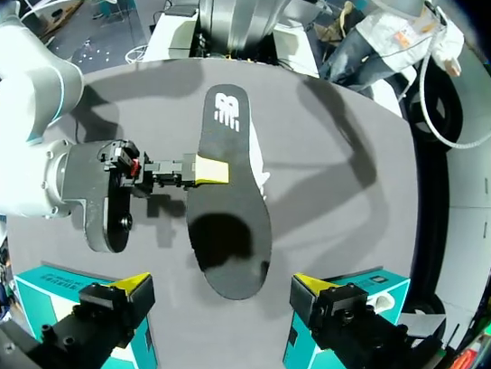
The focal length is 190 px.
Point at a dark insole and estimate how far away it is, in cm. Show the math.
Location: (228, 217)
Opposite edges: (188, 199), (257, 187)
Apparent size = √((257 − 188)² + (199 − 187)²) = 70 px
Actual size ≈ 7.5 cm
Distance = focal length × actual size ÷ apparent size = 190 × 7.5 ÷ 70 = 20.4 cm
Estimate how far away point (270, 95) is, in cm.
44.0
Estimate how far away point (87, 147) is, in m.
0.15
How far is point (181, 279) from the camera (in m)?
0.41
